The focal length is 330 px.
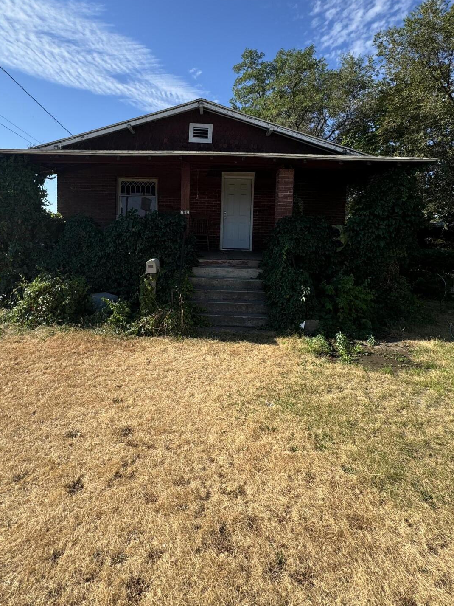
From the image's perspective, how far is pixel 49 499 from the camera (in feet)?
8.05

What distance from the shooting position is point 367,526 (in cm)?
254

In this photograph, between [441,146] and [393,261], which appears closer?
[393,261]

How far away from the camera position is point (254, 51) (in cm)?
2164

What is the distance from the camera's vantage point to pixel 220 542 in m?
2.32

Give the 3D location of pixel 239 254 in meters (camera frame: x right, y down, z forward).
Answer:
(0.32, -1.44, 9.35)

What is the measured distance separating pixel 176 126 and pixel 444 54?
10.2 metres

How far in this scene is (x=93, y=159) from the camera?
25.9 ft

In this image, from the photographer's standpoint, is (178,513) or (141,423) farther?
(141,423)

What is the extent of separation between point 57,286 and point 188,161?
404 cm

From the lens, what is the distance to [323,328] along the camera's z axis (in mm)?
6428

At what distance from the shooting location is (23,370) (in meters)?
4.42

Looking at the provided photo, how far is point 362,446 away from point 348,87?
2066 centimetres

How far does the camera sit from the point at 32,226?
722cm

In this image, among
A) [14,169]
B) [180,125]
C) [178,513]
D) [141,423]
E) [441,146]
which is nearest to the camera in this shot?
[178,513]

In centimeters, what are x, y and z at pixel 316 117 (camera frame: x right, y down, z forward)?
(553, -1167, 2000)

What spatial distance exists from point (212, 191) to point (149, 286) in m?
5.16

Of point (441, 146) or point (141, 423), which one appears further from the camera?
point (441, 146)

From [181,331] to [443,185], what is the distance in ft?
38.6

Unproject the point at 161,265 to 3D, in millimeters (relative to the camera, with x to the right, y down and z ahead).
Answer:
(-1436, -863, 7012)

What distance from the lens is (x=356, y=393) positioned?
4434mm

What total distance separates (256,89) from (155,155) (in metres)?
19.8

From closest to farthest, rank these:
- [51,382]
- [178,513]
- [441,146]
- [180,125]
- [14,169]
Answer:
[178,513] → [51,382] → [14,169] → [180,125] → [441,146]
